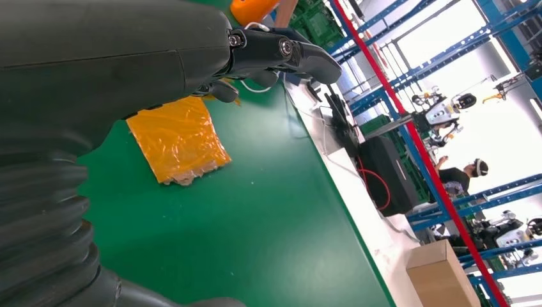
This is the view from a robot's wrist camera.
Tell me how far into the scene the spot at pixel (404, 203) sits, measured from the camera. -> ~79.5cm
